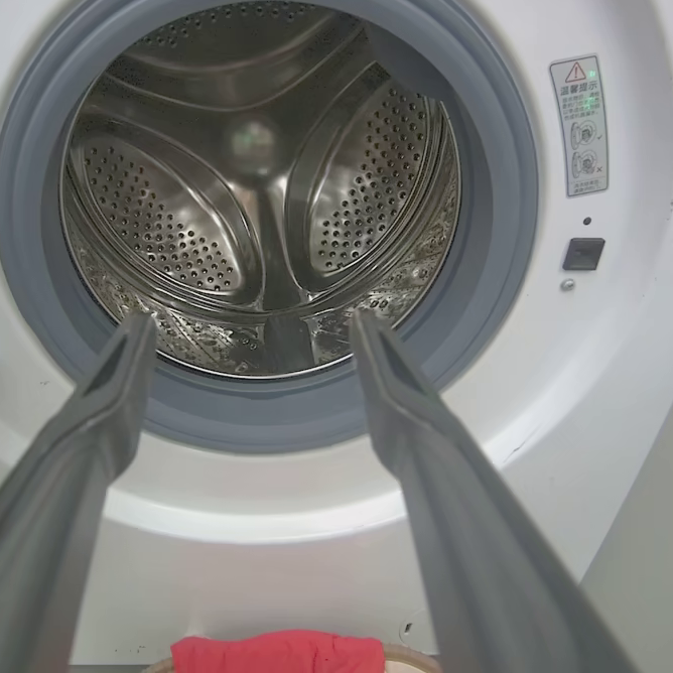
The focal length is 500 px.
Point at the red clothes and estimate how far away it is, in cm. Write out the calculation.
Position in the image: (277, 649)
Edge pixels: (170, 651), (383, 651)
Span in pixels = 383 - 170 = 213 px
Actual span ≈ 17.9 cm
Distance = focal length · actual span / span in pixels = 500 · 17.9 / 213 = 42.0 cm
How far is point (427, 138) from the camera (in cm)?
65.3
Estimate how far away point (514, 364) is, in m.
0.367
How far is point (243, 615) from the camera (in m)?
0.474
